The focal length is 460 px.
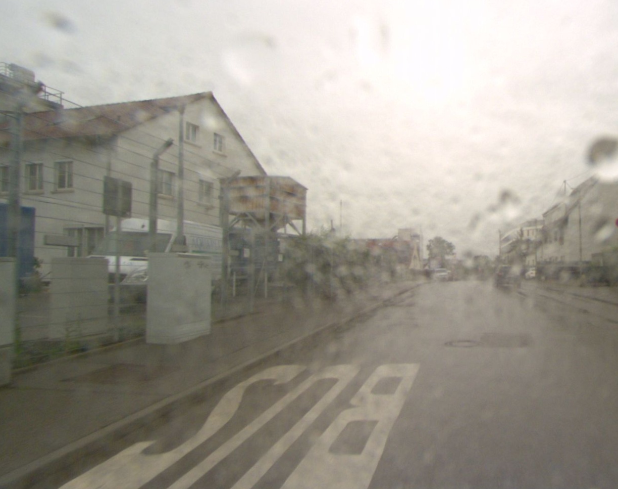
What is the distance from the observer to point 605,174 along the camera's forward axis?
1609 inches

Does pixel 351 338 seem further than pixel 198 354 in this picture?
Yes

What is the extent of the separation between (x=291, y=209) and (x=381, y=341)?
13.1 meters

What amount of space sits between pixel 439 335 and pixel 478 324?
1764mm

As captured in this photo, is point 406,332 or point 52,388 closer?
point 52,388

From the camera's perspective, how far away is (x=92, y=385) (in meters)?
6.81

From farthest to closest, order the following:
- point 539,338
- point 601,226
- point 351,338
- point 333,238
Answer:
point 601,226
point 333,238
point 351,338
point 539,338

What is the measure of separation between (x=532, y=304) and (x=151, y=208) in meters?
13.2

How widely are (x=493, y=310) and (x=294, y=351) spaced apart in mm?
8465

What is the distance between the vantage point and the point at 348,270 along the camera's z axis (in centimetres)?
2201

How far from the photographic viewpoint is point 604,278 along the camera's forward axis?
2418 centimetres

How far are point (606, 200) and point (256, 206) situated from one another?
37.8 m

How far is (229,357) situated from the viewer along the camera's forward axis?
8182 mm

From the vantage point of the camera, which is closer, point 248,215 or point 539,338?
point 539,338

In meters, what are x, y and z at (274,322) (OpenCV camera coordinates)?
(-0.68, 1.96, 12.06)

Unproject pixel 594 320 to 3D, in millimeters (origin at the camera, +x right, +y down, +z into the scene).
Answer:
(7966, 2141, 11250)

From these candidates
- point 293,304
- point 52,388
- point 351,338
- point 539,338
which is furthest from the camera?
point 293,304

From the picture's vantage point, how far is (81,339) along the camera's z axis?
8.33 meters

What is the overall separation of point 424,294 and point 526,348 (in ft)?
51.2

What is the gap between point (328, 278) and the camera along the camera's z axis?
19.2 m

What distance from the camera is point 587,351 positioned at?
7419mm

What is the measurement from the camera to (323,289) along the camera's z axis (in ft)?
62.1

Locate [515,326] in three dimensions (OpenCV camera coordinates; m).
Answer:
(5.22, 2.08, 10.68)
